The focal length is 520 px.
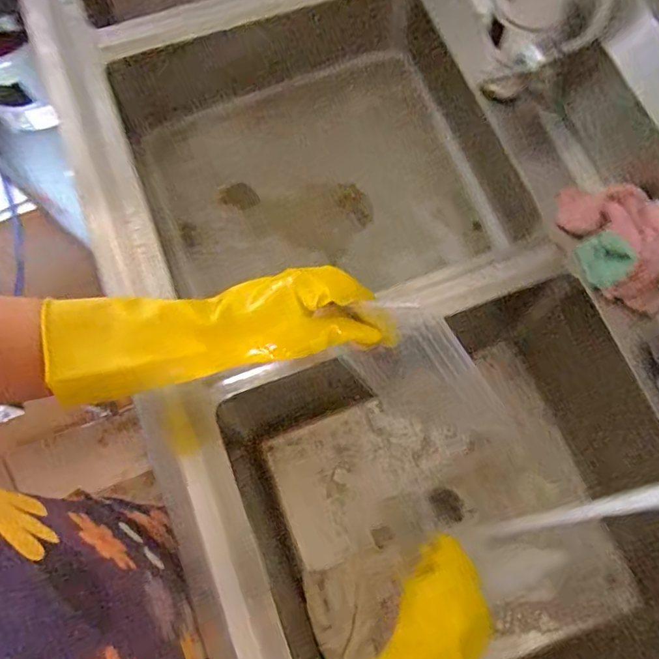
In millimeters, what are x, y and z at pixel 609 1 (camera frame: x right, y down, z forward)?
(273, -316, 515)

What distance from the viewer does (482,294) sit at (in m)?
0.576

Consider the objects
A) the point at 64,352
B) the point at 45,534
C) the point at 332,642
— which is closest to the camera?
the point at 45,534

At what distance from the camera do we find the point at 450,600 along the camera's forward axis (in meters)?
0.460

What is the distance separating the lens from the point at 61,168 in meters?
1.169

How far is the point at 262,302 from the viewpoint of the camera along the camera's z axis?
43.4 cm

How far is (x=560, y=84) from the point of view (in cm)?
65.0

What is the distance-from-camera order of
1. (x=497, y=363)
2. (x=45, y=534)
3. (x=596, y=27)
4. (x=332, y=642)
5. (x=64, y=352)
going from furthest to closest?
(x=497, y=363) > (x=332, y=642) > (x=596, y=27) > (x=64, y=352) > (x=45, y=534)

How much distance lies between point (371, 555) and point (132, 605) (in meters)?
0.433

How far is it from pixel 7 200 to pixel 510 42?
1.643 metres

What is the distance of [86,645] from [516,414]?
0.627 meters

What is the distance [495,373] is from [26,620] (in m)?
0.647

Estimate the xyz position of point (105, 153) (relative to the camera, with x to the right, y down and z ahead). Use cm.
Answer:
(-45.2, -35.3, 112.7)

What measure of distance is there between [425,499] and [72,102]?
94.9 centimetres

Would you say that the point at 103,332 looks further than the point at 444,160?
No

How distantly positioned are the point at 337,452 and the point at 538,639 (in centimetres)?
37.7

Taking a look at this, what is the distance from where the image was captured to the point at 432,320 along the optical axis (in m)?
0.568

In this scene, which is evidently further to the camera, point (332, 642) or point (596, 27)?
point (332, 642)

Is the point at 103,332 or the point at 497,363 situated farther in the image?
the point at 497,363

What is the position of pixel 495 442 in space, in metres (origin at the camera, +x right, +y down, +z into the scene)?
(0.249, 0.170, 0.750)

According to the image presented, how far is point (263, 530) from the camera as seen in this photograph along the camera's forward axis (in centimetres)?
71.8

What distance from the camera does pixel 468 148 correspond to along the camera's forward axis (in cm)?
78.1

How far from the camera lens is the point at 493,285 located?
22.65 inches
